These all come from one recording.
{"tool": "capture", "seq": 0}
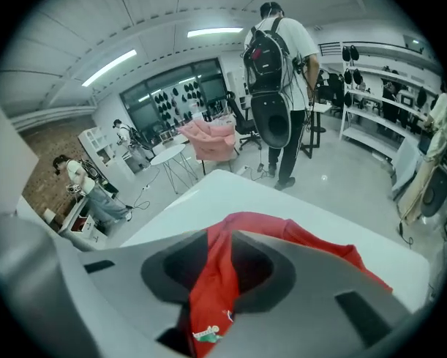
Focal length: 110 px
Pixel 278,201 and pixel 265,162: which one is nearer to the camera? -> Pixel 278,201
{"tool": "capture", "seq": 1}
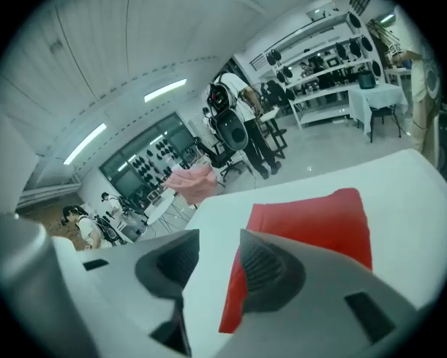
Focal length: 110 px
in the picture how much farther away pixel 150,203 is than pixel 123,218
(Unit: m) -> Around 1.02 meters
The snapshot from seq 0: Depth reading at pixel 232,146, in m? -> Around 1.61 meters
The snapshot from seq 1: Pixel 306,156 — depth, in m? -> Around 1.47 meters
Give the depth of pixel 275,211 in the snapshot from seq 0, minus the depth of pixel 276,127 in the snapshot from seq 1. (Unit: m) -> -1.62 meters
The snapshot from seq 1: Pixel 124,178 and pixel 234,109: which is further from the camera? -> Pixel 124,178
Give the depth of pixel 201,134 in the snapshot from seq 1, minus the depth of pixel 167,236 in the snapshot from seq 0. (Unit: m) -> 3.61 meters
